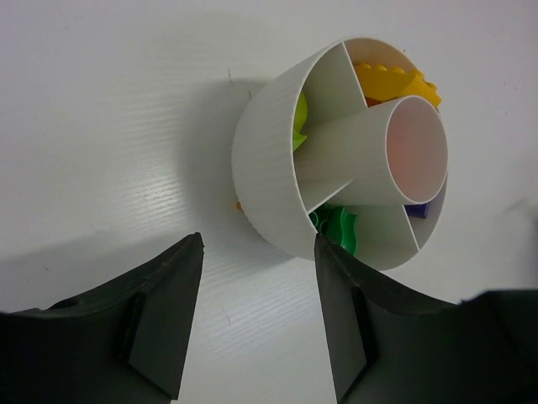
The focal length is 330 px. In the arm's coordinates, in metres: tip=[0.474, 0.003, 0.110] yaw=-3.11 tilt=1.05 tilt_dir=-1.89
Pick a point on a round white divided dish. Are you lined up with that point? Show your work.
Round white divided dish: pixel (277, 197)
Spot straight below the gripper: (189, 239)
Error right in the picture ≈ 0.027 m
Error up in the picture ≈ 0.024 m
Picture right, in the arm's axes = (cos(yaw), sin(yaw)) = (cos(-3.11), sin(-3.11)) = (-1.000, -0.032)
Picture up, in the arm's axes = (-sin(yaw), cos(yaw)) = (0.032, -1.000)
Move = error right × picture right + error up × picture up = 0.027 × (-1.000, -0.032) + 0.024 × (0.032, -1.000) = (-0.026, -0.025) m
New position = tip + move = (0.474, 0.003) + (-0.026, -0.025) = (0.448, -0.022) m
Length of the move = √((-0.026)² + (-0.025)²) = 0.036 m
Lined up (within 0.02 m)? 0.036 ≥ 0.02, so no
